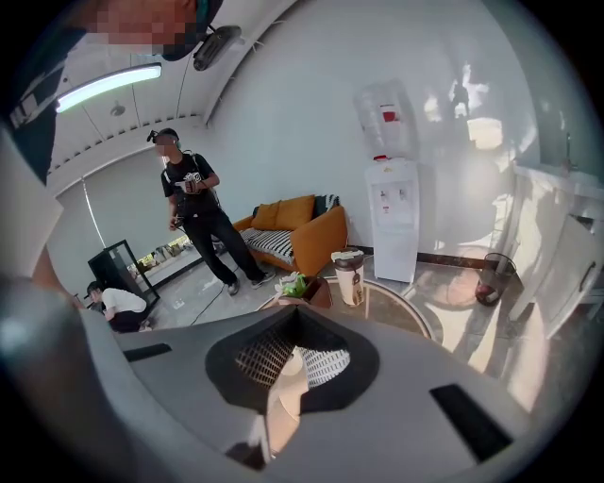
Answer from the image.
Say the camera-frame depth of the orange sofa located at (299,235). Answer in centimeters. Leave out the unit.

97.8

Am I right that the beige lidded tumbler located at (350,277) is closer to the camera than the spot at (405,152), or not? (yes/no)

yes

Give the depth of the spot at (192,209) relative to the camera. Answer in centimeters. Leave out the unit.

104.5

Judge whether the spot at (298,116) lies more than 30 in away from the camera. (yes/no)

yes

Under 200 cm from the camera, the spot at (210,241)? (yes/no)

yes

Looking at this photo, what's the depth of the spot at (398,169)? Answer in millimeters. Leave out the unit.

639

